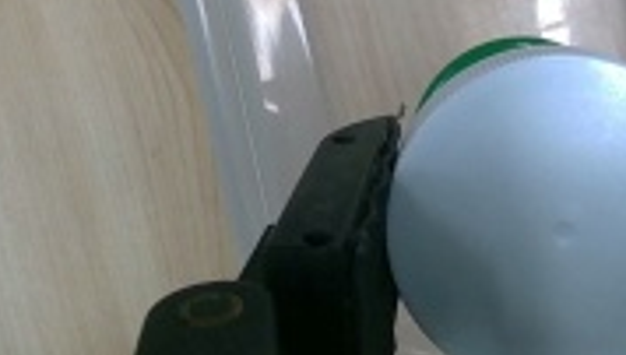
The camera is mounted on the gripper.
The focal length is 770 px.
1. Which sits closer to the camera, the spot at pixel <15, 346> or the spot seen at <557, 240>, in this frame?
the spot seen at <557, 240>
2. Which is farther out, the spot at pixel <54, 145> or the spot at pixel <543, 188>?
the spot at pixel <54, 145>
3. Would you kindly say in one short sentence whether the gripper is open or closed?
I can't tell for certain, as only one side of the gripper is clearly visible.
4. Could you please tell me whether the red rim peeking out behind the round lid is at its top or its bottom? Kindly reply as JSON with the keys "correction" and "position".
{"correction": "The rim is green, not red.", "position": "top"}
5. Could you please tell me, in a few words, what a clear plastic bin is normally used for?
Storing or holding items
